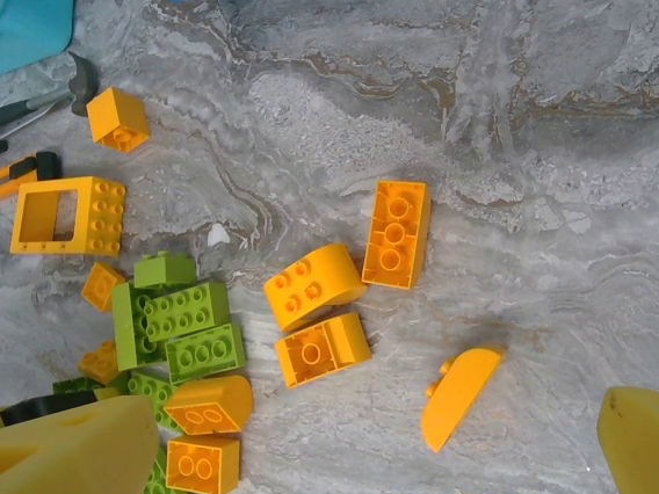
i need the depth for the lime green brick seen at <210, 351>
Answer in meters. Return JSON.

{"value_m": 0.330}

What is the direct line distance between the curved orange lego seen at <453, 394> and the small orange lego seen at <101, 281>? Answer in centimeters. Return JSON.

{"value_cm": 30.8}

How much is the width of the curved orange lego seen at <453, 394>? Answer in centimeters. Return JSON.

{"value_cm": 2.1}

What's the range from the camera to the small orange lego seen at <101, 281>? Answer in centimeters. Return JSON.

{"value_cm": 37.8}

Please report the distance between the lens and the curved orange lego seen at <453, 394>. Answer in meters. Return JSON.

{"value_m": 0.240}

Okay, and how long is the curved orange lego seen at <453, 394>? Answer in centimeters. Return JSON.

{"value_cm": 5.7}

